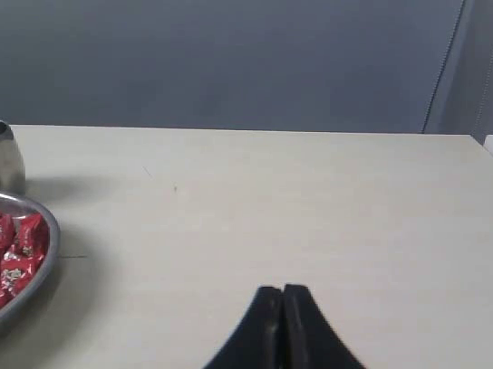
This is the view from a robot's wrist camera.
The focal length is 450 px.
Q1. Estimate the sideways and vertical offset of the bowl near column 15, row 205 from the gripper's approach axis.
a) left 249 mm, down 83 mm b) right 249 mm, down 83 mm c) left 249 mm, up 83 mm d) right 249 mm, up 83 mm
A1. a)

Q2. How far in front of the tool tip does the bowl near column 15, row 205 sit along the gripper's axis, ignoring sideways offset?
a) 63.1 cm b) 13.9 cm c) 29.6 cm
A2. c)

